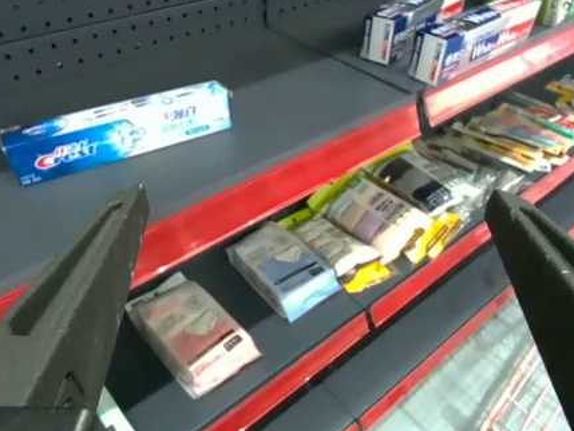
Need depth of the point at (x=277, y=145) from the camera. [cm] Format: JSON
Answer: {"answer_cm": 43.9}
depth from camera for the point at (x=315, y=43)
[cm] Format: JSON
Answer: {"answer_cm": 64.8}
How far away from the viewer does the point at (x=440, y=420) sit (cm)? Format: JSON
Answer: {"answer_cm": 117.4}
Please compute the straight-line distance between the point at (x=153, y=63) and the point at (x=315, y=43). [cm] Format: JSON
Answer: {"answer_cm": 23.1}
